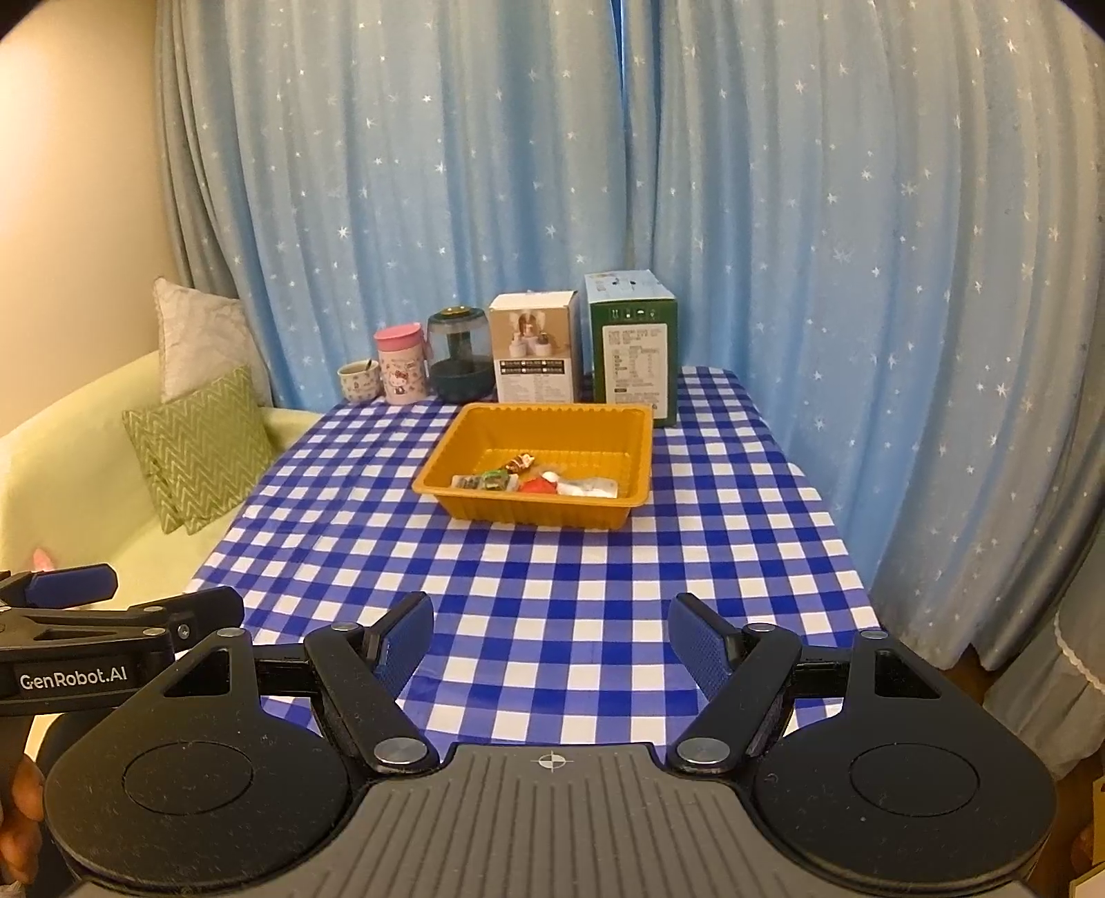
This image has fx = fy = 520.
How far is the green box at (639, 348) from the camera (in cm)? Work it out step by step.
Actual size ≈ 12.4 cm
Endpoints: (593, 351), (677, 347)
Apparent size = sqrt((677 - 593)^2 + (351 - 347)^2) = 84 px
Distance from the camera = focal length * actual size / apparent size = 520 * 12.4 / 84 = 76.8 cm
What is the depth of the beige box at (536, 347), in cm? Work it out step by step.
Actual size ≈ 14.6 cm
Endpoints: (492, 350), (579, 346)
Apparent size = sqrt((579 - 492)^2 + (350 - 346)^2) = 87 px
Distance from the camera = focal length * actual size / apparent size = 520 * 14.6 / 87 = 87.3 cm
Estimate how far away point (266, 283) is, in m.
1.318
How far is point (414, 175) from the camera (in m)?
1.010
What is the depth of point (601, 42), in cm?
70.0
